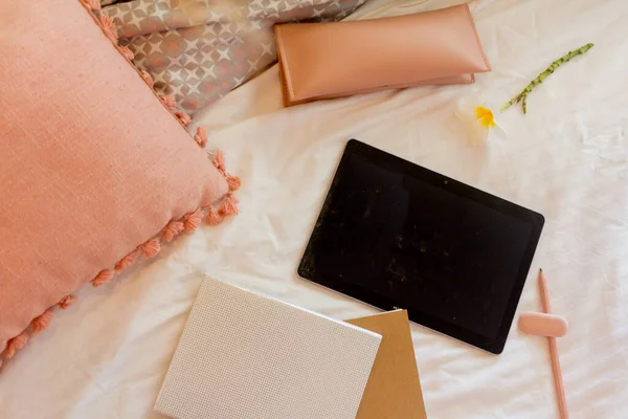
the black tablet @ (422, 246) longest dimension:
24.4 cm
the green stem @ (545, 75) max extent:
13.3 cm
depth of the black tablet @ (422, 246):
97.6 cm
